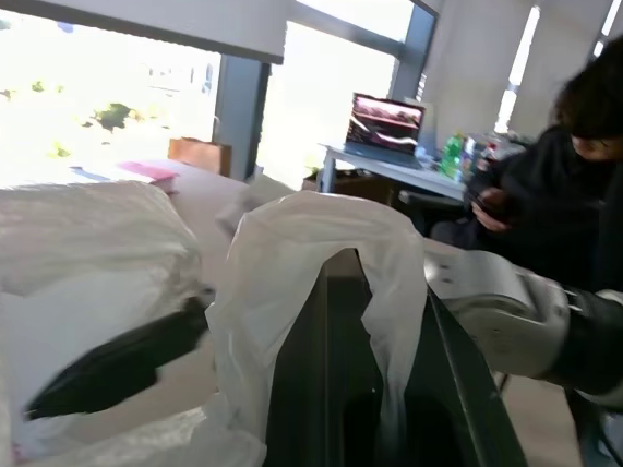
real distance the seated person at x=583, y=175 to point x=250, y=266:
1.051 m
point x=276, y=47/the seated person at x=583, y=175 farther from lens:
point x=276, y=47
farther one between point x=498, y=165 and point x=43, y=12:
point x=498, y=165
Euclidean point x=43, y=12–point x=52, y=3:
0.022 m
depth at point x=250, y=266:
0.099 m
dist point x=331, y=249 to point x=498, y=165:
1.188 m
